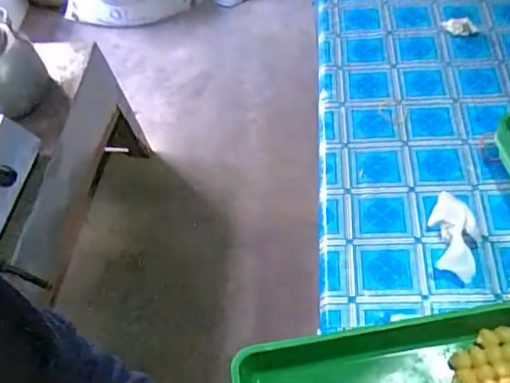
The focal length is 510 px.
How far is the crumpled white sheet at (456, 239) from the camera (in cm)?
72.6
